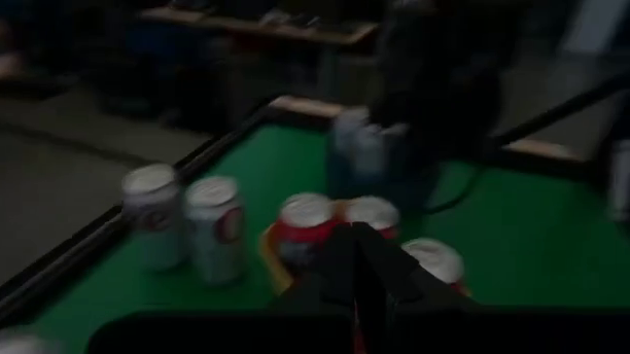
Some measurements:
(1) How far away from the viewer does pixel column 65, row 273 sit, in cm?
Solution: The depth is 40.3 cm.
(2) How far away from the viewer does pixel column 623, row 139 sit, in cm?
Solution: The depth is 61.2 cm.
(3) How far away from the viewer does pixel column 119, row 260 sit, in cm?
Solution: The depth is 43.7 cm.
